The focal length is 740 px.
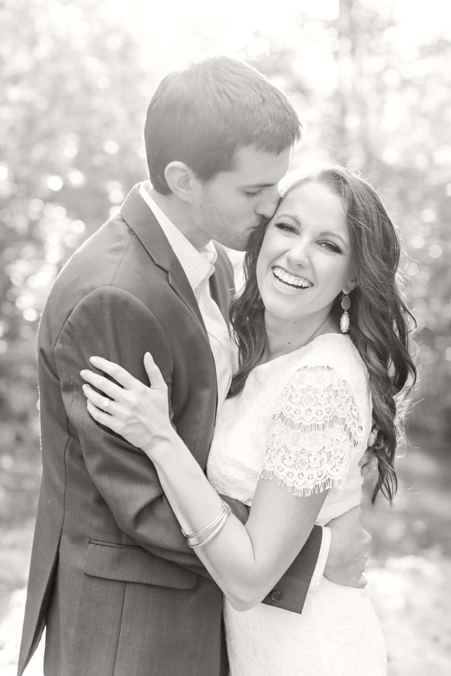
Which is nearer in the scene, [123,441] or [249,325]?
[123,441]

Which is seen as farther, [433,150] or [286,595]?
[433,150]

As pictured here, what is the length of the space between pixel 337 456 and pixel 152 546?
62 cm

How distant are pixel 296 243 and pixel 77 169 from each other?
4.34 metres

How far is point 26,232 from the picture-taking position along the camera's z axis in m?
6.92

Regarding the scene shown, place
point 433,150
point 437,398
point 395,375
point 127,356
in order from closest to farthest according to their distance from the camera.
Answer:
1. point 127,356
2. point 395,375
3. point 433,150
4. point 437,398

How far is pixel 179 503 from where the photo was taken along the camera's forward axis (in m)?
2.16

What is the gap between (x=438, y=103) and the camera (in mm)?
6828

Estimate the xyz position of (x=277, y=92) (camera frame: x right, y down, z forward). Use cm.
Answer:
(18, -86, 259)

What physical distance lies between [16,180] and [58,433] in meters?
4.83

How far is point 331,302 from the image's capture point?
262 centimetres

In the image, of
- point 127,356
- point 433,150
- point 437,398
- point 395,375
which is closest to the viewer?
point 127,356

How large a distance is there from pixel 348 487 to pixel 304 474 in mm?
398

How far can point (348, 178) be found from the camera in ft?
8.14

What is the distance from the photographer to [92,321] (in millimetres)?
2133

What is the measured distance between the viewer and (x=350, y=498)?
2.55m

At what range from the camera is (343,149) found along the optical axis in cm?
704

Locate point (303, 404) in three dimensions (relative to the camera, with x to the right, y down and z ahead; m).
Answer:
(0.24, 0.20, 2.24)

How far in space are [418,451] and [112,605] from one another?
8.21m

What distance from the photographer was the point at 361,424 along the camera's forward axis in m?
2.28

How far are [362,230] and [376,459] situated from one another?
0.90 metres

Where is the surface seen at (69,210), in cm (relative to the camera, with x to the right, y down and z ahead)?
(-135, -110, 639)

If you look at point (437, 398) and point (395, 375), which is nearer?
point (395, 375)
